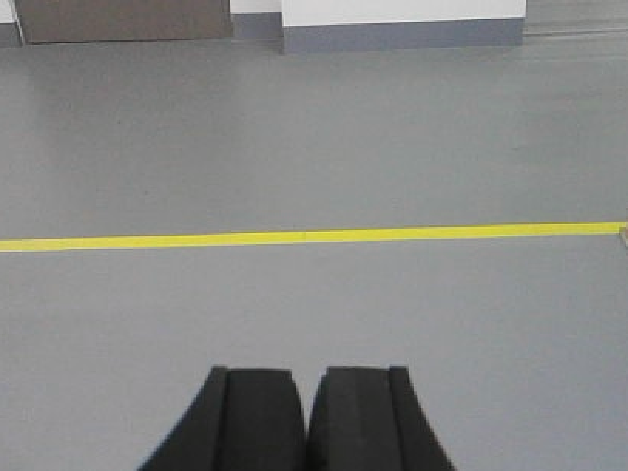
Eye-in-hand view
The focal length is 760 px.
<question>Distance of the spot at (198, 321) from the lens?</question>
<answer>Measured from the camera, the spot at (198, 321) is 1.6 meters away.</answer>
<question>What's the 3D distance the spot at (261, 419) to the spot at (448, 288)?</question>
<answer>A string stretched from the spot at (261, 419) to the spot at (448, 288) would measure 1.6 meters.</answer>
<question>what is distance of the spot at (460, 189) to the camera</question>
<answer>By my estimate, the spot at (460, 189) is 2.0 meters from the camera.</answer>
<question>Range to the spot at (431, 399)?</question>
<answer>The depth of the spot at (431, 399) is 1.3 meters.</answer>
<question>At what distance from the camera does the spot at (59, 111) appear?</question>
<answer>By my estimate, the spot at (59, 111) is 2.6 meters from the camera.</answer>
<question>Which one is deeper in the image, the spot at (153, 76) or the spot at (448, 288)?</question>
<answer>For the spot at (448, 288) versus the spot at (153, 76), the deeper object is the spot at (153, 76).</answer>
